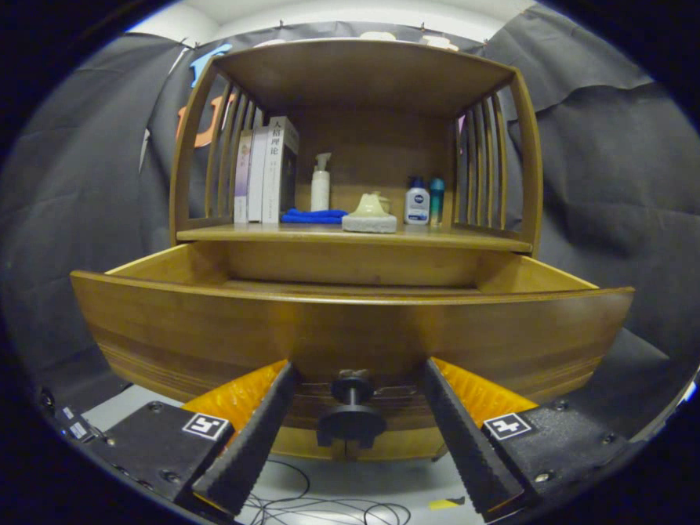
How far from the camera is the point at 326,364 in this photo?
0.137 m

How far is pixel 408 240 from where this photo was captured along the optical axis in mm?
310

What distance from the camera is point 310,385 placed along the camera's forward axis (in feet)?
0.466

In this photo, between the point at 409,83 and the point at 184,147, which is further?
the point at 409,83

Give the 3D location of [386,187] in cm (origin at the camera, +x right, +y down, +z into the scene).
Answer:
(9.3, -22.1, 62.0)

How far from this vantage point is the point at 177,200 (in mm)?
304

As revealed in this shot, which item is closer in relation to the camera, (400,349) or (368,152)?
(400,349)

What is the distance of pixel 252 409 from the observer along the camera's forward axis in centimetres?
8.5

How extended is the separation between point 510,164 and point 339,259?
865mm

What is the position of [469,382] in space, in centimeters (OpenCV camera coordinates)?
(6.0, 7.0, 10.3)

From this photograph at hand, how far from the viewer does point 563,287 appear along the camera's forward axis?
0.200 m

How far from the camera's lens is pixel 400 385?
0.463ft

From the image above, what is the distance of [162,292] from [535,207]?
0.430 m

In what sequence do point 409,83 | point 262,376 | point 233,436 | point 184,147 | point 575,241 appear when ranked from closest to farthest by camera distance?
point 233,436, point 262,376, point 184,147, point 409,83, point 575,241

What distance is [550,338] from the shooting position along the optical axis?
13.3 cm

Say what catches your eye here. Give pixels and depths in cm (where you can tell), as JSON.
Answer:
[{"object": "shelf", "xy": [356, 235], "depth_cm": 31.0}, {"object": "pulled-out drawer", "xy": [168, 324], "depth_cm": 13.3}, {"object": "dark knob", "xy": [353, 407]}]

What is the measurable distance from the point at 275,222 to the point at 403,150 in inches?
15.39

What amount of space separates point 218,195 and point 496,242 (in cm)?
51.0
